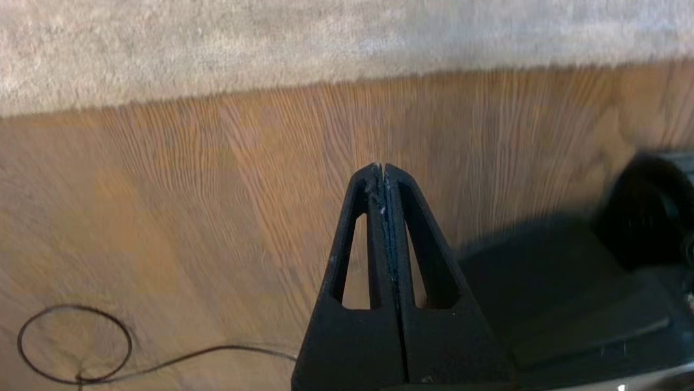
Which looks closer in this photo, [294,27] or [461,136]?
[294,27]

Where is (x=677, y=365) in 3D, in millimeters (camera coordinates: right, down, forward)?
(226, 116, 285)

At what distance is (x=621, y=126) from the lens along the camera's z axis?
17.17 inches

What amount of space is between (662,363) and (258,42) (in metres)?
0.395

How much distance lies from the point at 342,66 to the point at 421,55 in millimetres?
70

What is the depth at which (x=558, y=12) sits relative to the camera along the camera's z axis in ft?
1.136

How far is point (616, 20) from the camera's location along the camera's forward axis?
350mm

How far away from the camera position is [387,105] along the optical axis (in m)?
0.411

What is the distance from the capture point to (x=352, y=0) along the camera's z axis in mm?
346

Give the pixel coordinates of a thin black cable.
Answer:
[77,351]

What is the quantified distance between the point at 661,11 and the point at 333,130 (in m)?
0.299

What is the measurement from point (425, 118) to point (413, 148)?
0.035 m

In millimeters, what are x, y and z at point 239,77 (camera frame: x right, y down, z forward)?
(-98, -108, 389)

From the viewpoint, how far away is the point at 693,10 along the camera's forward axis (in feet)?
1.144

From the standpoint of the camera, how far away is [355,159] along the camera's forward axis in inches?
17.73

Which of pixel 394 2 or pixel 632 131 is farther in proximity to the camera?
pixel 632 131

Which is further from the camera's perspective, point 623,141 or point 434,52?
point 623,141

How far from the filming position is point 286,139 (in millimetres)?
439
